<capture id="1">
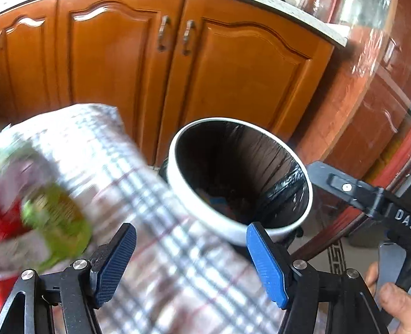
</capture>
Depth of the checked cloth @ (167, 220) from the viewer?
around 17.8 centimetres
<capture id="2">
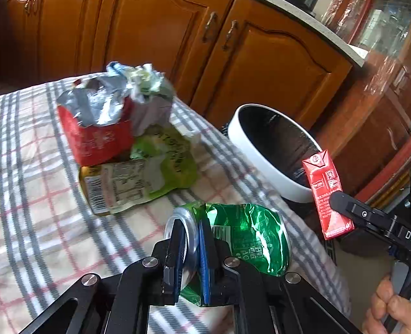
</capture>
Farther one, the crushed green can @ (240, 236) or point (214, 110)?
point (214, 110)
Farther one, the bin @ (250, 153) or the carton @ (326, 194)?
the bin
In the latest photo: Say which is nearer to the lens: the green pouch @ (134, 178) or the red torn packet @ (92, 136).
the red torn packet
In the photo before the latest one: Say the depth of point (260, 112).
around 60.3 centimetres
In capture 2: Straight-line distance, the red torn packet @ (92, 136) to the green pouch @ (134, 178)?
around 6.3 centimetres
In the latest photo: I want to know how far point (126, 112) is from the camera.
around 12.4 centimetres
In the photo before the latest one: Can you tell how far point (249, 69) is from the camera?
around 51.7 centimetres
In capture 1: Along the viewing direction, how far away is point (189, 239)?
around 17.2 centimetres
